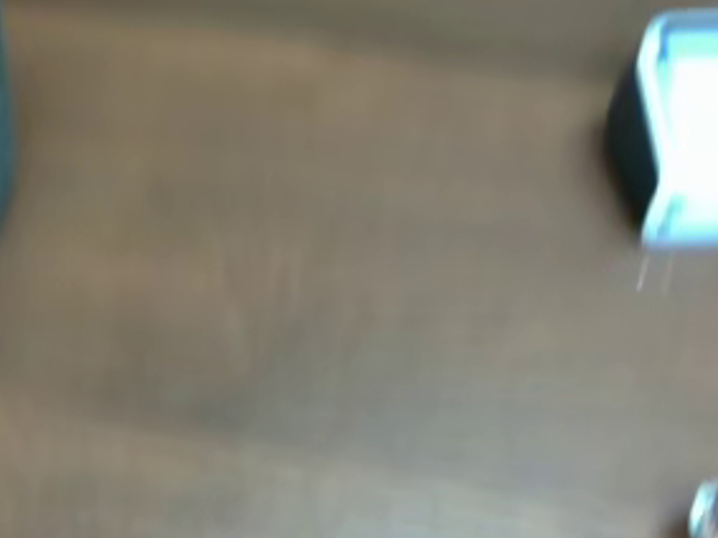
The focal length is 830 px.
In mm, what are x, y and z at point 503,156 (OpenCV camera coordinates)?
(103, -82, 648)

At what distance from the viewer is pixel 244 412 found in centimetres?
48.6

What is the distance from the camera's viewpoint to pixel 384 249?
0.577m

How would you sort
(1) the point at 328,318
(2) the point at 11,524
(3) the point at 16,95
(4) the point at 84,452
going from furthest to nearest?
(3) the point at 16,95, (1) the point at 328,318, (4) the point at 84,452, (2) the point at 11,524

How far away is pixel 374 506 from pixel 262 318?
139mm

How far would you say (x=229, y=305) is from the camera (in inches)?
20.89

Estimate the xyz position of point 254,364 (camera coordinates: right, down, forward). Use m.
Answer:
(-0.065, 0.059, 0.507)

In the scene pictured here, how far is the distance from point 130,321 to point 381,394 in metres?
0.164

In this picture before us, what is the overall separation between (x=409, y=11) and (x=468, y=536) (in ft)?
1.370

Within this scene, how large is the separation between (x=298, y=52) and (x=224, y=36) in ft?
0.209

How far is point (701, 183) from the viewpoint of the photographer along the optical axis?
0.575 meters

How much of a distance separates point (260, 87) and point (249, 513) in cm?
35.1

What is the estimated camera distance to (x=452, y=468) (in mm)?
486

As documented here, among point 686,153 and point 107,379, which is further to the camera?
point 686,153

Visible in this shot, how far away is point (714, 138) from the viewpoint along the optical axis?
58.4cm

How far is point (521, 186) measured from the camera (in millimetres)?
632

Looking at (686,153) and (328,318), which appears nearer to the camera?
(328,318)

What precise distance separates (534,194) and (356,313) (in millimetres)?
172

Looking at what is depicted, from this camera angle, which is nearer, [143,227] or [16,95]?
[143,227]

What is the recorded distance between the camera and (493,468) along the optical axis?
1.610ft

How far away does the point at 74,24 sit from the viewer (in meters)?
0.680

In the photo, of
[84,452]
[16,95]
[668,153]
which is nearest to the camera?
[84,452]

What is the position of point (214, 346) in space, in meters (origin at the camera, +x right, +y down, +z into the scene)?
(-0.091, 0.049, 0.510)
